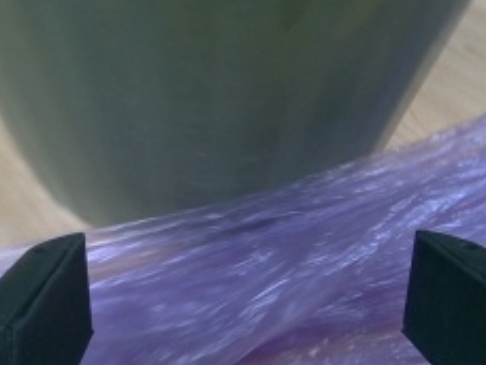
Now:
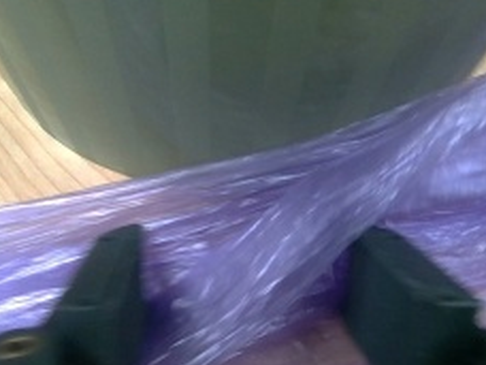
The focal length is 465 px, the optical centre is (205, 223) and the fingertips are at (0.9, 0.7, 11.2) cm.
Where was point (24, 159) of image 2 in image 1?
[37, 222]
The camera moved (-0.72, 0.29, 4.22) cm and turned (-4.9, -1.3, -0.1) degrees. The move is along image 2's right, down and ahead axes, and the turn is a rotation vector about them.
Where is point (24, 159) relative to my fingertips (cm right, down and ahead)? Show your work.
In image 1: (37, 222)
Lens distortion: small
With the camera's turn undone = (37, 222) rotated by (4.9, 1.3, 0.1) degrees = (48, 182)
Disparity in x = 48 - 24 = 24 px
Pixels from centre = 48 - 205 = -157 px
Depth = (focal length · move right - pixels from centre · move ahead) / disparity = (465 · (-0.72) - (-157) · 4.22) / 24 = (-334.8 - (-662.54)) / 24 = 327.74 / 24 = 13.7 cm
Right of the camera = (x - centre x) · depth / focal length = (24 - 205) · 13.7 / 465 = -5.3 cm
Down from the camera = (y - centre y) · depth / focal length = (159 - 223) · 13.7 / 465 = -1.9 cm
Offset = (right, down, depth) - fingertips = (-5.3, -1.9, 13.7) - (0.9, 0.7, 11.2) = (-6.2, -2.6, 2.5) cm
Between the fingers? no
